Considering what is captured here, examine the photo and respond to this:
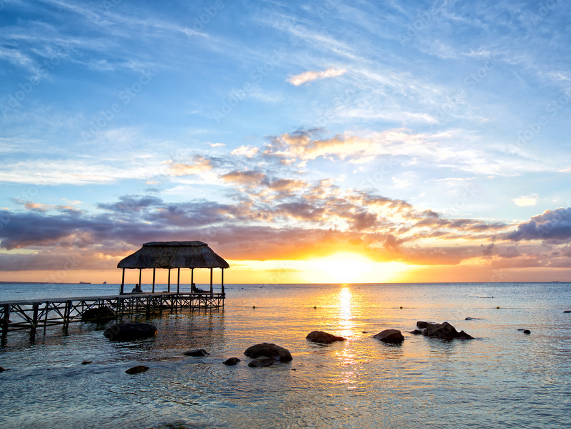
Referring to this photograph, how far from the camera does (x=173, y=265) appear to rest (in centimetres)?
4567

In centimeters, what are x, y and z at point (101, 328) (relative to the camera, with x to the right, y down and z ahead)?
(-1572, 984, 3121)

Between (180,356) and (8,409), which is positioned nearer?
(8,409)

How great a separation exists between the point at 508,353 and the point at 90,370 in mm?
21786

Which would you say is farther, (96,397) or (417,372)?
(417,372)

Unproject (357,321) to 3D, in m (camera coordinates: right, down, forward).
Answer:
(7.52, 11.22, 38.04)

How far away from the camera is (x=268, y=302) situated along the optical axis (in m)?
69.7

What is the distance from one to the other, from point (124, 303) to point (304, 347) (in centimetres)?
3005

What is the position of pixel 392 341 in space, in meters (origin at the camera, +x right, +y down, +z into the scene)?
(7.08, 8.44, 24.13)

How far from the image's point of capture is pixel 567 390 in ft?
45.4

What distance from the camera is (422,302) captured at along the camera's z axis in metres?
67.9

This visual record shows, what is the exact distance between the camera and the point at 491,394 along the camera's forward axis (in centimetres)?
1321

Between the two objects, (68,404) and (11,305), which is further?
(11,305)

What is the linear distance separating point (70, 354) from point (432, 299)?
2931 inches

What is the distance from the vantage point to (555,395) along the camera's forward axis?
1331cm

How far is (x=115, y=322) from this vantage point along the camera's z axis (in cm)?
3640

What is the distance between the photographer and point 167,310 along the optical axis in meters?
49.5

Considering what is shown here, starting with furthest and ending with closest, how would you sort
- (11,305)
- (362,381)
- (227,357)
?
(11,305) > (227,357) > (362,381)

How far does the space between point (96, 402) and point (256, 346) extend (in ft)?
28.5

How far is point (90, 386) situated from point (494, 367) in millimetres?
17667

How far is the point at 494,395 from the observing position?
1307 centimetres

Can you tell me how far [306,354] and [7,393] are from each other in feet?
43.9

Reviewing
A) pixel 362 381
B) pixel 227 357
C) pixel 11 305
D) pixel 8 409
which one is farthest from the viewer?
pixel 11 305
